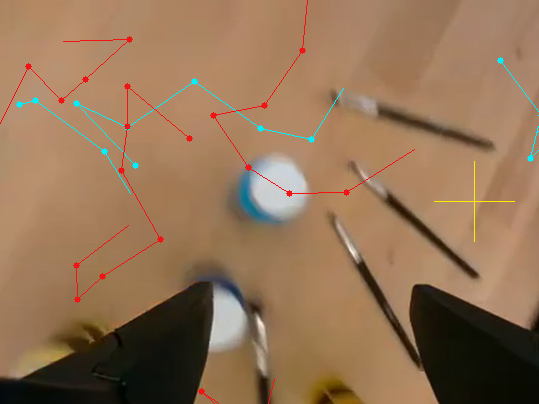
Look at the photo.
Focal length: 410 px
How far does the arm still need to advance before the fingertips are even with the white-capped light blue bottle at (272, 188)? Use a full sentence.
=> The white-capped light blue bottle at (272, 188) lies ahead of the gripper tips, along the gripper axis, by 3.5 inches.
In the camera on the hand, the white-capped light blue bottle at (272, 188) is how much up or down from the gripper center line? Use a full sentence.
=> In the tool frame, the up-or-down offset from the tool line to the white-capped light blue bottle at (272, 188) is 0.3 inches up.
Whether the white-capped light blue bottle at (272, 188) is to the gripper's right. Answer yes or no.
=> No
